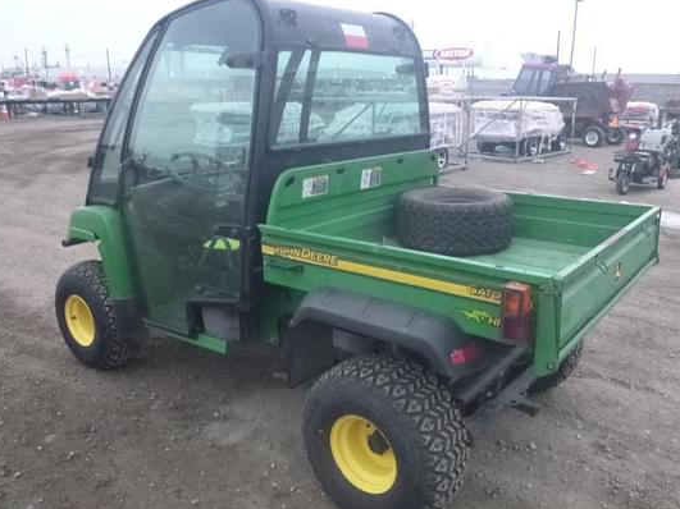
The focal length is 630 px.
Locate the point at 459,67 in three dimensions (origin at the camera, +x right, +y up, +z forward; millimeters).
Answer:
(7098, 11182, 37295)

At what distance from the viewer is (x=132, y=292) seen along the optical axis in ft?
12.3

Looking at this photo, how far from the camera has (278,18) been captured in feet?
9.75

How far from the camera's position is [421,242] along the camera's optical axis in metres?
3.42

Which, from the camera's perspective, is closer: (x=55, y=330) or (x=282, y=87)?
(x=282, y=87)

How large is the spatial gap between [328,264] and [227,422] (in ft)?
4.57

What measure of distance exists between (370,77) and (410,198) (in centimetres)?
78

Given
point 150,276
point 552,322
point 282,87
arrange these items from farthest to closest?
1. point 150,276
2. point 282,87
3. point 552,322

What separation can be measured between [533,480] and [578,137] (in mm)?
19202

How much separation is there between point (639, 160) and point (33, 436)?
1052 centimetres

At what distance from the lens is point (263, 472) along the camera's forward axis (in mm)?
3177

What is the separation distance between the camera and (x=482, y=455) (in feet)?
10.8

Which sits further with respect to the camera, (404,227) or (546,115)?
(546,115)

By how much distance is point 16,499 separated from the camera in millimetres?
3011

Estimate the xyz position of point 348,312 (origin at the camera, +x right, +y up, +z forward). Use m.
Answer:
(0.04, -0.24, 2.64)

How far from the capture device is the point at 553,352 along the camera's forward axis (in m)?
2.24

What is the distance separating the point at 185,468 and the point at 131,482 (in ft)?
0.84

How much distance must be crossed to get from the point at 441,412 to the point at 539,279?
2.32 ft

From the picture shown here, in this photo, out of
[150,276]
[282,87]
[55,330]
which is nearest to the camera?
[282,87]

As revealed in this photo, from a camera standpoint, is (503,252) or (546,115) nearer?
(503,252)

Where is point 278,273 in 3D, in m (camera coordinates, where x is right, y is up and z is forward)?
(-0.29, -0.09, 2.96)

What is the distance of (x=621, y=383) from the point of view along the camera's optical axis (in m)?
4.03

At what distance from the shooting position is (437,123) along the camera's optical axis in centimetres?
1410
